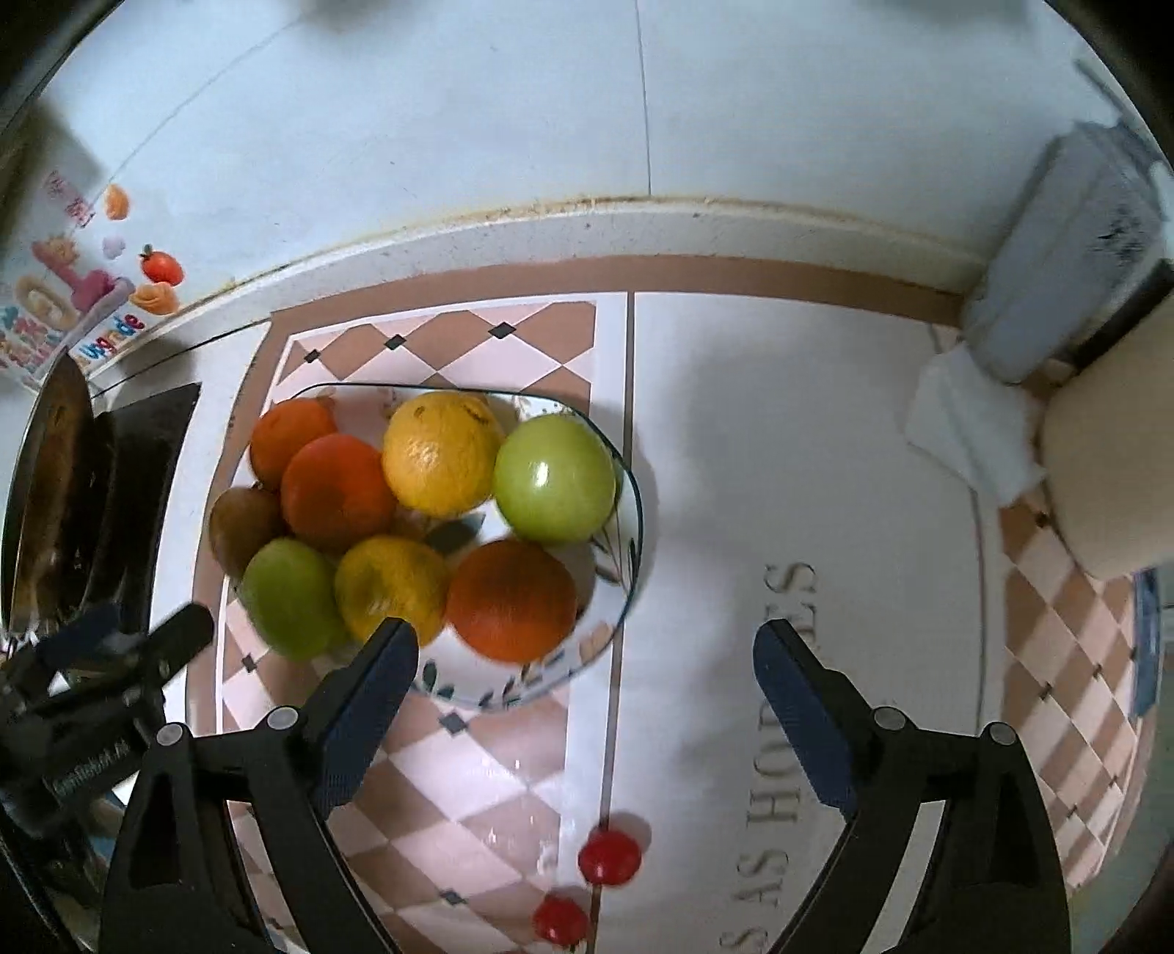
the orange at pixel <511, 597>, width
I need it in centimeters.
around 5.3 centimeters
Tell me how far into the scene the orange at pixel <511, 597> sits, measured from the camera. I need it in centimeters.
around 17.4 centimeters
